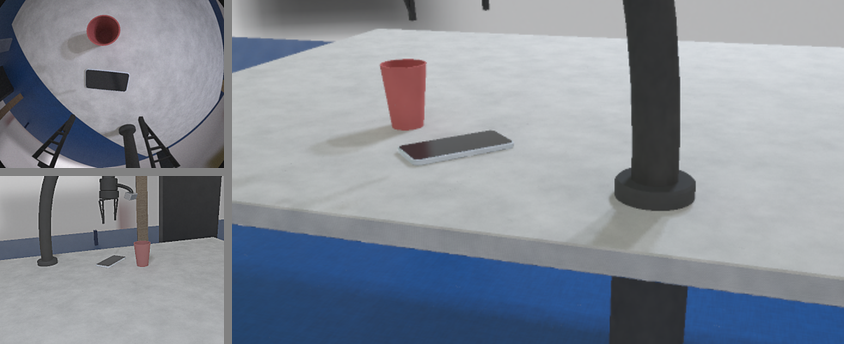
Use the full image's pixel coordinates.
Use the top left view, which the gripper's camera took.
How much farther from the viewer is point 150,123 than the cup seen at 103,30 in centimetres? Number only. 17.4
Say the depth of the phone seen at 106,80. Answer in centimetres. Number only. 27.6
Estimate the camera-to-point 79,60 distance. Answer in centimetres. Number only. 25.5
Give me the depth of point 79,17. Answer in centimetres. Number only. 19.6
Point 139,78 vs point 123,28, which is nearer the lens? point 123,28
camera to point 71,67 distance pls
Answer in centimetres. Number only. 26.4
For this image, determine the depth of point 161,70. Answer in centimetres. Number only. 27.3
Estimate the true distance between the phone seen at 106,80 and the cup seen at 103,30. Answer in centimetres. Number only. 16.0
